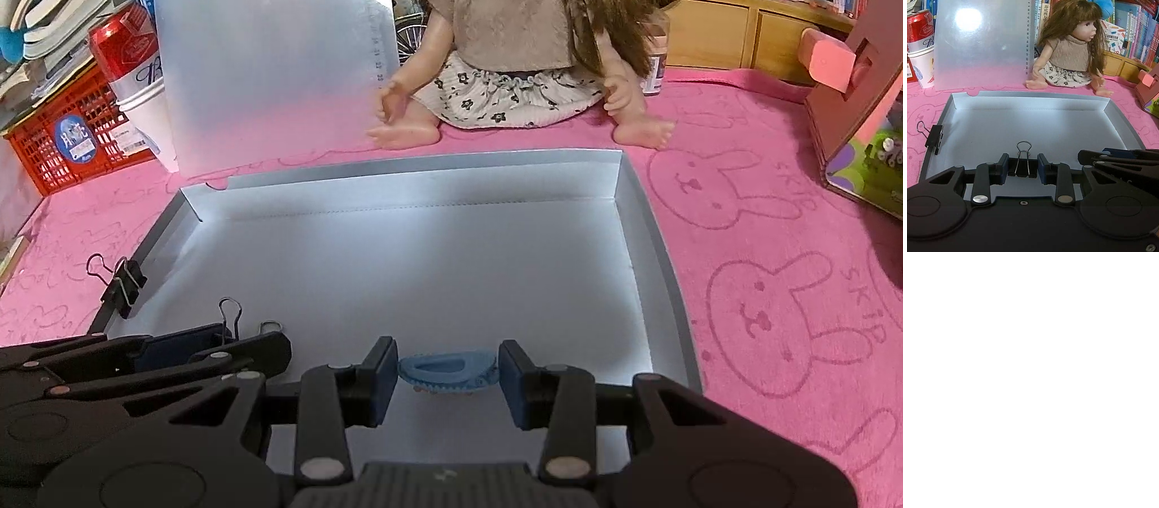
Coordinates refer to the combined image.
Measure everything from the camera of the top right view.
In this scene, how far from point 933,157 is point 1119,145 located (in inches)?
11.04

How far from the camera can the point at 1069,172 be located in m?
0.088

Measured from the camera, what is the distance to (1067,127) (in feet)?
0.746

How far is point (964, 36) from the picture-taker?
0.765ft

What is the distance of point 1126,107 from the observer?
32.1 centimetres

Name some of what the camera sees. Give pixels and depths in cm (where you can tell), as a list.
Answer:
- clear sheet (984,44)
- black binder clip (1022,170)
- red can (919,29): 16.0 cm
- grey tray (1119,120): 23.9 cm

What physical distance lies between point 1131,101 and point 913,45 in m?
0.563

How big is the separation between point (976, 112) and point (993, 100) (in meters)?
0.033

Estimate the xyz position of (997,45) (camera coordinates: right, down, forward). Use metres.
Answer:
(-0.074, -0.171, 0.265)

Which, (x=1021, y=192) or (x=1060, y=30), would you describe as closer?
(x=1021, y=192)

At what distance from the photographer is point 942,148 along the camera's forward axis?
0.531 feet

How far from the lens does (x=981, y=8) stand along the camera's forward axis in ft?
0.715

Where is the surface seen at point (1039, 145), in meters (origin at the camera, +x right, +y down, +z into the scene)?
(0.009, 0.026, 0.196)

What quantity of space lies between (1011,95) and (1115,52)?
399 mm

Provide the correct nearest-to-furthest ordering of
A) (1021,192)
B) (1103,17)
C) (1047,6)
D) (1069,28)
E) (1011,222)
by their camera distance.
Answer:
(1011,222) → (1021,192) → (1069,28) → (1047,6) → (1103,17)

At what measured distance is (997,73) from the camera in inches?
11.35

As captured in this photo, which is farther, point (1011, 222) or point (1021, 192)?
point (1021, 192)

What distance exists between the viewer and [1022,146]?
0.625ft
